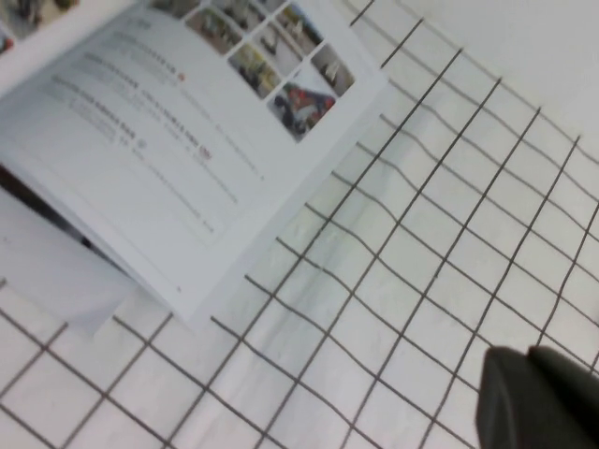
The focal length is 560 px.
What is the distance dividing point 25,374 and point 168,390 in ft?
0.28

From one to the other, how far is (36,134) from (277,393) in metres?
0.23

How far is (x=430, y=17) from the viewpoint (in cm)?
53.7

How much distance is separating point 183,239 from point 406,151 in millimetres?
213

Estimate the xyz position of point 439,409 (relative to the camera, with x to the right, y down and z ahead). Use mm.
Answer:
(106, 128, 407)

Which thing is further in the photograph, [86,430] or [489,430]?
[86,430]

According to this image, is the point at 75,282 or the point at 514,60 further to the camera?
the point at 514,60

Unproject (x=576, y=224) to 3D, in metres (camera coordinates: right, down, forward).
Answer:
(0.254, -0.006, 0.508)

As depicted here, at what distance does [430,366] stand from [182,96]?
27.1 cm

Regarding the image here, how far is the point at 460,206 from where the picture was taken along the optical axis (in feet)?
1.58

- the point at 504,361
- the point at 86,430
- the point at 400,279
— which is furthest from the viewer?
the point at 400,279

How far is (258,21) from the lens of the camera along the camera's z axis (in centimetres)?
46.7

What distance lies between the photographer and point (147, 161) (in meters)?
0.39

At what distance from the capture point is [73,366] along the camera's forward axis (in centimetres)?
35.2

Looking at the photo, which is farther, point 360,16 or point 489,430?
point 360,16

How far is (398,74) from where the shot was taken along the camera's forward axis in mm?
512

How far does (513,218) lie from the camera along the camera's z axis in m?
0.49

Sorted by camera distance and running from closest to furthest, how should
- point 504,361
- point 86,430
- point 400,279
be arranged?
point 504,361 < point 86,430 < point 400,279

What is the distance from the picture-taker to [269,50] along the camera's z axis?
0.46 meters

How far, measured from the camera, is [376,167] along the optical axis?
1.554ft

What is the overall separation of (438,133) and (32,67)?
0.33 meters

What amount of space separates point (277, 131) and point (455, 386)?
236 millimetres

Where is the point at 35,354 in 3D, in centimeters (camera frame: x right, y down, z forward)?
(-15.7, 7.6, 34.9)
